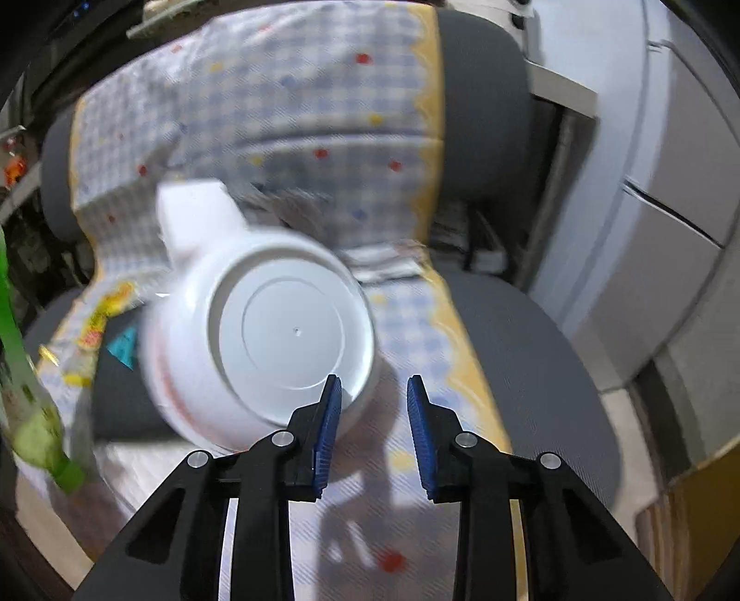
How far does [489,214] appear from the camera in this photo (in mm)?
693

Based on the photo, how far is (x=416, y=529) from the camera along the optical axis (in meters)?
0.140

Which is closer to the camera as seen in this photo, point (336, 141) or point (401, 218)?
point (336, 141)

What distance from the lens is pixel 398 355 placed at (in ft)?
0.809

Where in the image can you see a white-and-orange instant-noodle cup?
[259,342]

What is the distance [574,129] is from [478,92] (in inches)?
10.20

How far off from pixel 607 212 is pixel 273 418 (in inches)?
20.84

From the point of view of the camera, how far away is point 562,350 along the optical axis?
0.239 m

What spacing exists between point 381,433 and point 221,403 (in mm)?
124

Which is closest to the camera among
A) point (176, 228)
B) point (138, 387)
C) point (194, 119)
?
point (138, 387)

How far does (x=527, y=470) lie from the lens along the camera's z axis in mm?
63

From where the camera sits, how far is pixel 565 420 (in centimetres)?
18.6

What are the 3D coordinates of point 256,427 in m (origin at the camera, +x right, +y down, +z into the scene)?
(-0.048, 0.047, 0.105)

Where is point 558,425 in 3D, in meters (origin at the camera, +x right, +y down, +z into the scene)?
(0.151, 0.090, 0.184)

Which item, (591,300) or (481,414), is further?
(591,300)

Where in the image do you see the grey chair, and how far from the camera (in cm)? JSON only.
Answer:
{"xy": [532, 352], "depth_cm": 24.0}

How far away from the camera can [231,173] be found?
0.268 meters

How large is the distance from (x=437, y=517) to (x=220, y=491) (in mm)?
143

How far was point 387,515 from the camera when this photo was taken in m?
0.147
